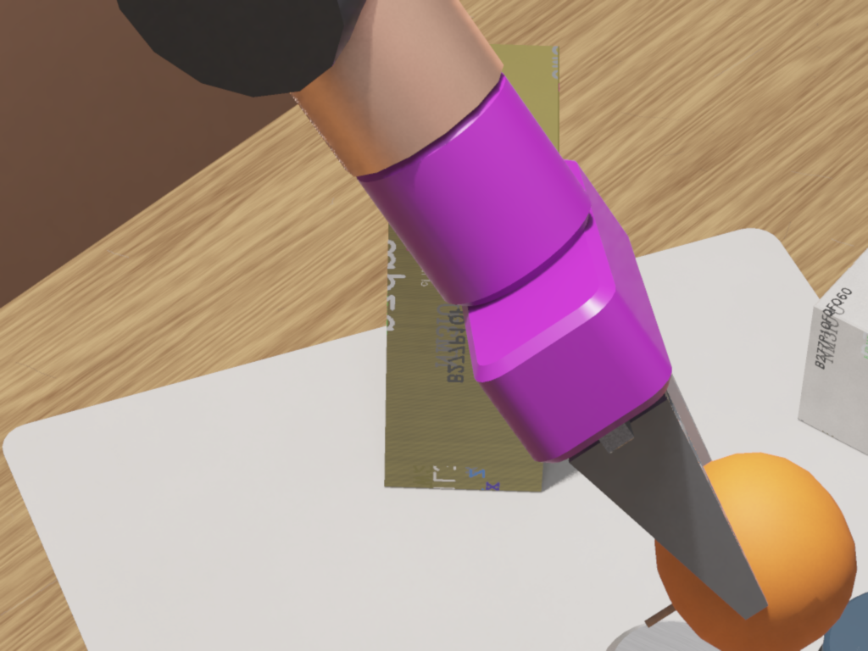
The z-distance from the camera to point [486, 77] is 0.9 m.
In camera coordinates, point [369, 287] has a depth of 1.5 m.
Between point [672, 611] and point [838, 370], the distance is 0.4 m.
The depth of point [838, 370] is 1.4 m.
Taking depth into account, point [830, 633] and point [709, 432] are 0.3 m apart.
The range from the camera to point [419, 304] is 1.3 m.
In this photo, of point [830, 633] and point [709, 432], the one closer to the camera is point [830, 633].
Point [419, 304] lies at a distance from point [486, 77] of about 0.4 m.
